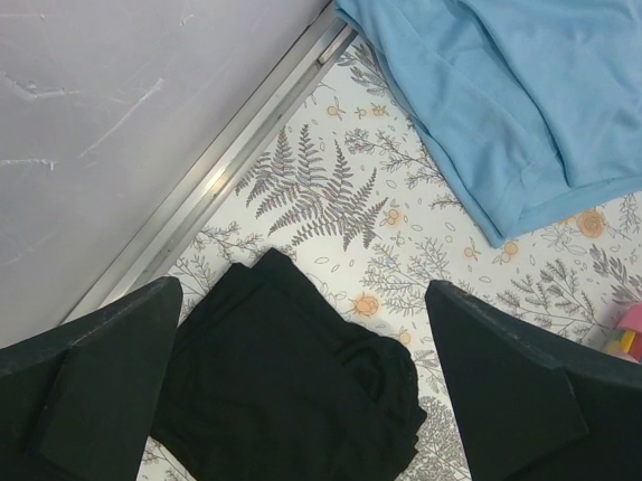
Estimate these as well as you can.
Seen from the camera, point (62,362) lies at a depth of 7.8 centimeters.
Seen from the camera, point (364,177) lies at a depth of 38.9 centimeters.
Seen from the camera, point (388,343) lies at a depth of 35.9 centimeters.
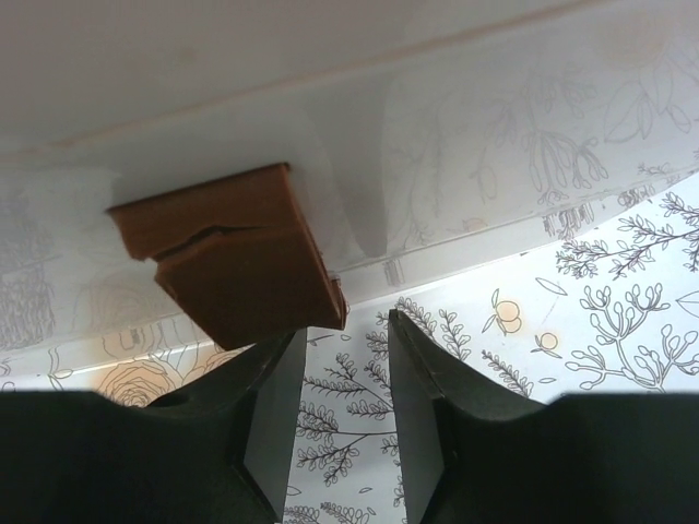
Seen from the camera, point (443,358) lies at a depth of 10.0 centimeters.
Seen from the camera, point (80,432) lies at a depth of 3.3 centimeters.
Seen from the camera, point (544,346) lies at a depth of 17.6 centimeters.
